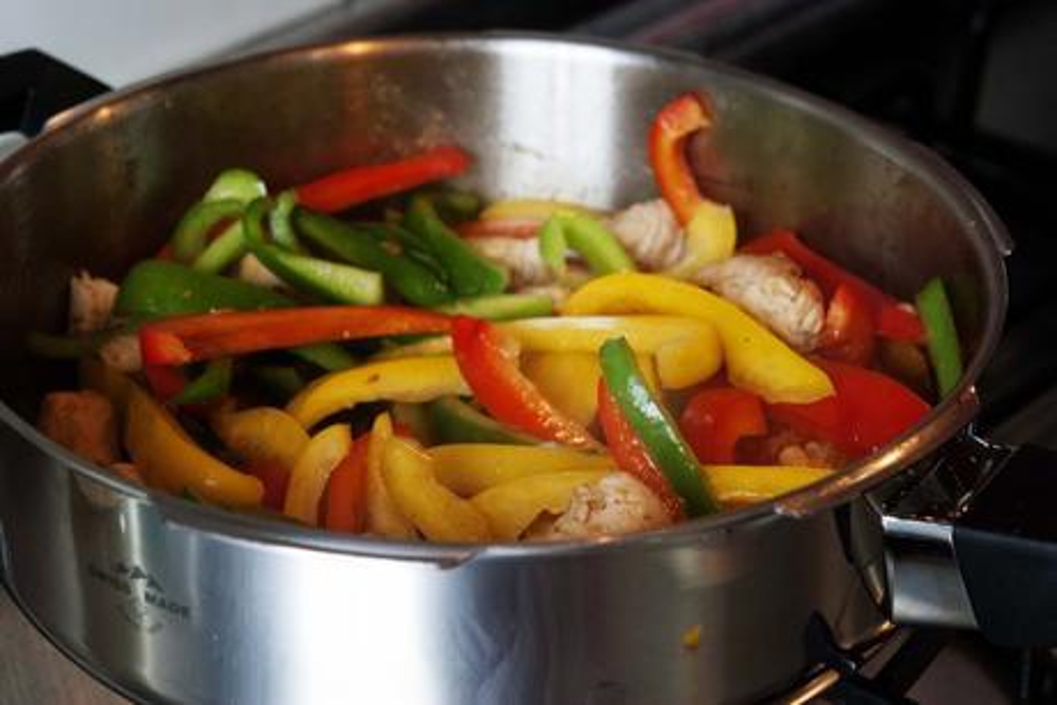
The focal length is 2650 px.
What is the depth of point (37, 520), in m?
0.595
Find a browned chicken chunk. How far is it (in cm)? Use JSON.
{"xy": [770, 295], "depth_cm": 71.1}
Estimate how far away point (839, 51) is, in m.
0.914
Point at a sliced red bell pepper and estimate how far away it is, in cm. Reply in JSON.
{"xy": [276, 329], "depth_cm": 69.9}
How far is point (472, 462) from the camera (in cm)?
65.7
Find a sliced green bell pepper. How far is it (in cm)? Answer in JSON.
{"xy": [656, 428], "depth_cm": 64.3}
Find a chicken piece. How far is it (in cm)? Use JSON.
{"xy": [605, 510], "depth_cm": 61.2}
